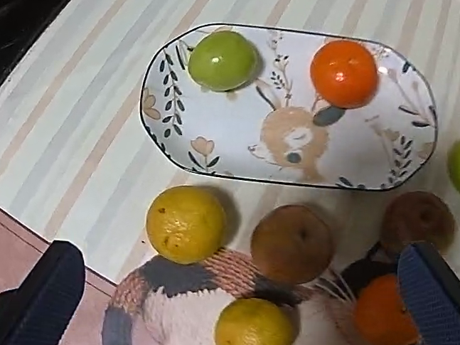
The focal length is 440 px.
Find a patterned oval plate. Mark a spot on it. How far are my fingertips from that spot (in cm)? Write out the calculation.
Where the fingertips would meet: at (238, 236), depth ≈ 13.1 cm
Patterned oval plate: at (273, 129), depth ≈ 40.0 cm
Forward = object depth - fingertip depth = 40.0 - 13.1 = 26.9 cm
Right of the fingertips ≈ 3.2 cm
Down from the fingertips ≈ -2.9 cm
Distance = √(forward² + right² + down²) = √(26.9² + 3.2² + (-2.9)²) = 27.2 cm
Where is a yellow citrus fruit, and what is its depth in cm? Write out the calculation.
Location: (186, 215)
Opposite edges: (146, 219), (224, 230)
Size in pixels = √((224 - 146)² + (230 - 219)²) = 79 px
True size ≈ 5.9 cm
Distance = focal length × true size / size in pixels = 440 × 5.9 / 79 = 32.9 cm
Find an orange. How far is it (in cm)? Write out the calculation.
Location: (344, 71)
Opposite edges: (344, 39), (344, 108)
Size in pixels = 108 - 39 = 69 px
True size ≈ 6.3 cm
Distance = focal length × true size / size in pixels = 440 × 6.3 / 69 = 40.2 cm
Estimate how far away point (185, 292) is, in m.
0.342
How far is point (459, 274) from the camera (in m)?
0.349
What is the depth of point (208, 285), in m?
0.346
